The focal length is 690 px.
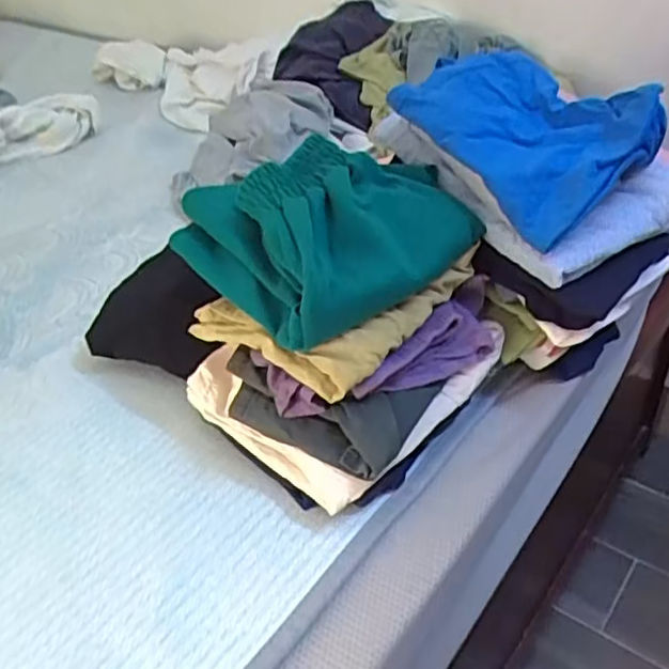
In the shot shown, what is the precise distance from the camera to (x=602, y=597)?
1.02 meters

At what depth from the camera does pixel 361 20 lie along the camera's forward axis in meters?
1.06

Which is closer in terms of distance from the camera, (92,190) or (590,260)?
(590,260)

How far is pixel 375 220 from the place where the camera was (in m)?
0.52

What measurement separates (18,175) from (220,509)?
0.77 metres

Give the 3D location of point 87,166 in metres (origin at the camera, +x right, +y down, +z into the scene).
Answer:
(-0.387, -0.263, 1.073)

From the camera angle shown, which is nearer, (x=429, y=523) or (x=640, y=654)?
(x=429, y=523)

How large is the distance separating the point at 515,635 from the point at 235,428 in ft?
2.14

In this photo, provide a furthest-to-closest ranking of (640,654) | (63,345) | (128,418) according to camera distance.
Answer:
(640,654) > (63,345) > (128,418)

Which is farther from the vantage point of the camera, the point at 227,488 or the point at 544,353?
the point at 544,353

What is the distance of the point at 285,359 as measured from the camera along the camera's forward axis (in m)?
0.49

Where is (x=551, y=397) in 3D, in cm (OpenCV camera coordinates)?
(19.8, 5.7, 62.3)

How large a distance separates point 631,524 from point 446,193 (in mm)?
785

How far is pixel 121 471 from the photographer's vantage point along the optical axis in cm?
55.4

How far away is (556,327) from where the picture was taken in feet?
1.85

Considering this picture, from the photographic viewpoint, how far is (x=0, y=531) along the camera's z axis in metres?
0.52

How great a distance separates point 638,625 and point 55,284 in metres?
0.92

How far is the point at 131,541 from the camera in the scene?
50.5 centimetres

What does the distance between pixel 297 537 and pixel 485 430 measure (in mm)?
186

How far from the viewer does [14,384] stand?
0.65m

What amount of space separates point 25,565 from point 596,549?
874 mm

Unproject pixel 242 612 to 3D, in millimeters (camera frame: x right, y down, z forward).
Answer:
(-63, 188, 464)

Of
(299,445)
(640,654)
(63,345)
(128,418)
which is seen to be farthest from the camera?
(640,654)
